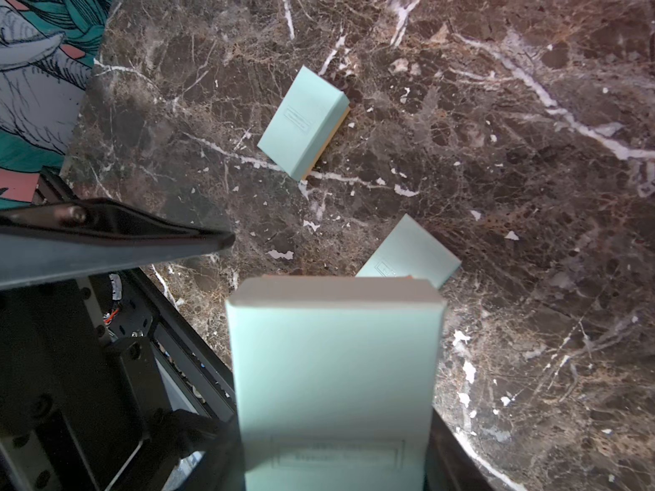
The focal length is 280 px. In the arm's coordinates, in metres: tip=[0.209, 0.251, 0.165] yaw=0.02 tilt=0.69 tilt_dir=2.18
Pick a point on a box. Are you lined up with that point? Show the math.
Box: pixel (335, 342)
Spot straight below the gripper: (331, 419)
Offset right in the image ≈ 0.013 m
Offset up in the image ≈ 0.029 m
Image right, in the arm's axes = (cos(yaw), sin(yaw)) = (cos(0.02), sin(0.02)) = (1.000, 0.020)
Image up, in the arm's axes = (-sin(yaw), cos(yaw)) = (-0.020, 1.000)
Move = offset right × image right + offset up × image up = 0.013 × (1.000, 0.020) + 0.029 × (-0.020, 1.000) = (0.012, 0.029) m
New position = tip + move = (0.209, 0.251) + (0.012, 0.029) = (0.221, 0.280) m
Length of the move = √(0.012² + 0.029²) = 0.031 m
Lined up (within 0.02 m)? 0.031 ≥ 0.02, so no
